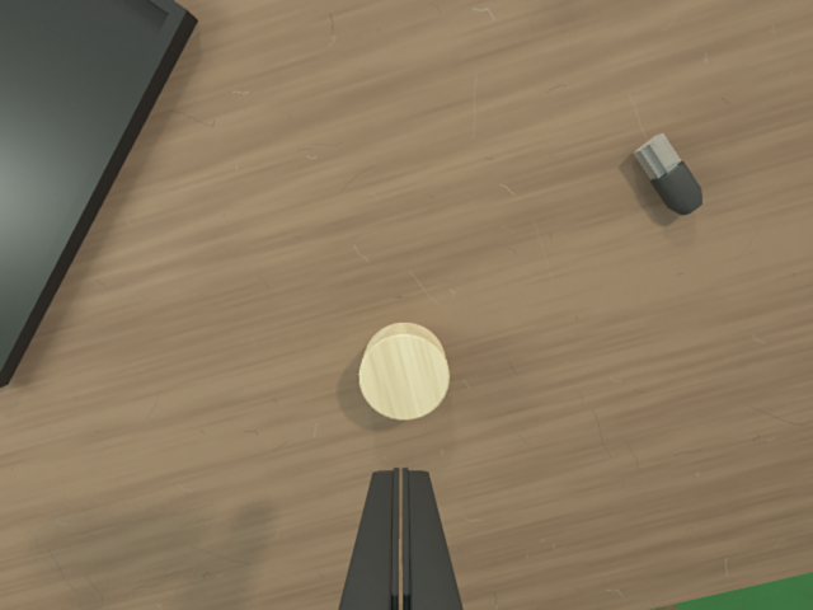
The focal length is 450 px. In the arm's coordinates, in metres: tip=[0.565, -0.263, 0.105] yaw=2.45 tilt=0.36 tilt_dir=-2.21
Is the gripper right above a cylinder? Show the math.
Cylinder: pixel (404, 371)
Going straight down, the gripper lands at: (404, 355)
Error right in the picture ≈ 0.000 m
Error up in the picture ≈ -0.008 m
Picture right, in the arm's axes = (cos(yaw), sin(yaw)) = (cos(2.45), sin(2.45)) = (-0.770, 0.638)
Picture up, in the arm's axes = (-sin(yaw), cos(yaw)) = (-0.638, -0.770)
Move = error right · picture right + error up · picture up = 0.000 · (-0.770, 0.638) + (-0.008) · (-0.638, -0.770) = (0.005, 0.006) m
New position = tip + move = (0.565, -0.263) + (0.005, 0.006) = (0.570, -0.257) m
Distance to move = √(0.005² + 0.006²) = 0.008 m
Lined up (within 0.02 m)? 0.008 < 0.02, so yes
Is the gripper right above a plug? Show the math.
Plug: pixel (670, 176)
Going straight down, the gripper lands at: (404, 355)
Error right in the picture ≈ 0.114 m
Error up in the picture ≈ 0.077 m
Picture right, in the arm's axes = (cos(yaw), sin(yaw)) = (cos(2.45), sin(2.45)) = (-0.770, 0.638)
Picture up, in the arm's axes = (-sin(yaw), cos(yaw)) = (-0.638, -0.770)
Move = error right · picture right + error up · picture up = 0.114 · (-0.770, 0.638) + 0.077 · (-0.638, -0.770) = (-0.137, 0.013) m
New position = tip + move = (0.565, -0.263) + (-0.137, 0.013) = (0.428, -0.250) m
Distance to move = √((-0.137)² + 0.013²) = 0.138 m
Lined up (within 0.02 m)? 0.138 ≥ 0.02, so no
